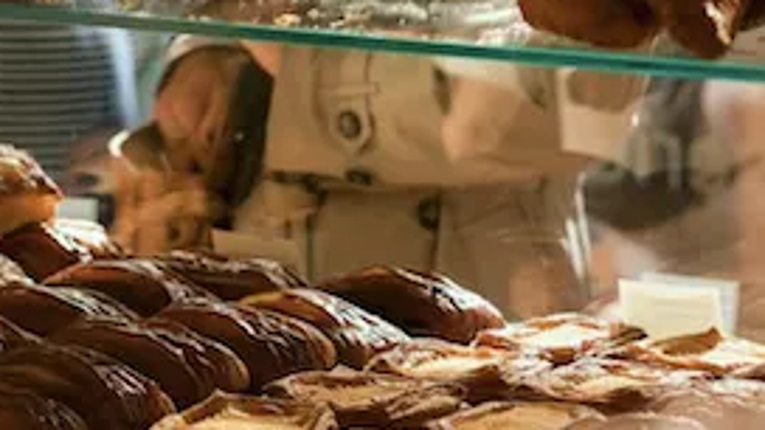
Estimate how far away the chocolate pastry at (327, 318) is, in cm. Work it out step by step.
Opposite edges: (240, 304), (409, 340)
Physical size ≈ 13.3 cm
Size in pixels = sqrt((409 - 240)^2 + (340 - 304)^2) = 173 px
Focal length ≈ 2760 px
Distance = focal length * physical size / size in pixels = 2760 * 13.3 / 173 = 212.2 cm
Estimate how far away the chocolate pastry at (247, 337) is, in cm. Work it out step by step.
Opposite edges: (163, 312), (332, 368)
Physical size ≈ 13.3 cm
Size in pixels = sqrt((332 - 163)^2 + (368 - 312)^2) = 178 px
Distance = focal length * physical size / size in pixels = 2760 * 13.3 / 178 = 206.2 cm
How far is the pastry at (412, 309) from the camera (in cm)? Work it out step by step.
Opposite edges: (320, 287), (504, 321)
Physical size ≈ 15.1 cm
Size in pixels = sqrt((504 - 320)^2 + (321 - 287)^2) = 187 px
Distance = focal length * physical size / size in pixels = 2760 * 15.1 / 187 = 222.9 cm
